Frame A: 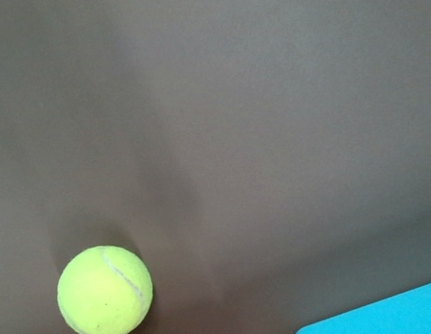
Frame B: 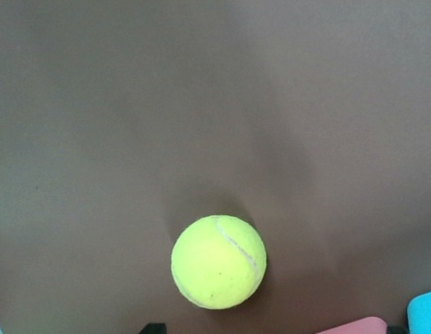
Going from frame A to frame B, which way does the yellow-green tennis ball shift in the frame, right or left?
right
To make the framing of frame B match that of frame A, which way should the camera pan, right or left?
right
